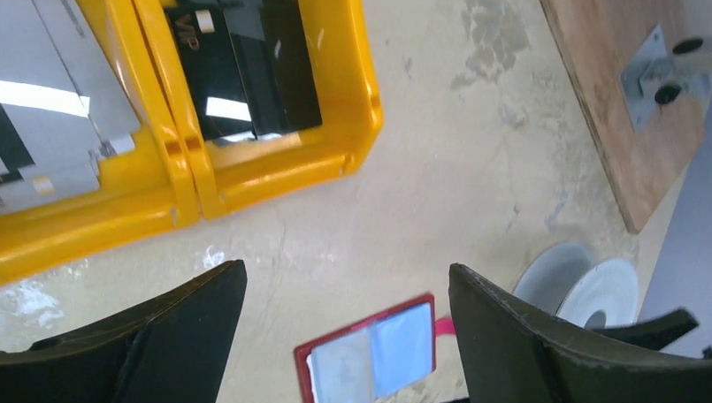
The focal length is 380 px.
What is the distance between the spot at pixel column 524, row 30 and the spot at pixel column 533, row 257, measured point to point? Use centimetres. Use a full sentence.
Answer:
Taking depth into account, the spot at pixel column 524, row 30 and the spot at pixel column 533, row 257 are 27.7 centimetres apart.
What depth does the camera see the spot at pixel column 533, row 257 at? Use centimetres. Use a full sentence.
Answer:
The estimated depth of the spot at pixel column 533, row 257 from the camera is 49.1 centimetres.
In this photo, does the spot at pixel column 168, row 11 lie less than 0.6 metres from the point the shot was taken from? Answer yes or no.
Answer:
Yes.
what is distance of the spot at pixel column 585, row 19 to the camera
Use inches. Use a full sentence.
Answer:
Along the camera's viewing axis, the spot at pixel column 585, row 19 is 16.6 inches out.
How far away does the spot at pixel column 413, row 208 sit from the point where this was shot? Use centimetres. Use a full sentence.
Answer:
The distance from the camera to the spot at pixel column 413, row 208 is 37.8 centimetres.
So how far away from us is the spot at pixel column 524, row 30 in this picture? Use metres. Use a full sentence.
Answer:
Measured from the camera, the spot at pixel column 524, row 30 is 0.396 metres away.
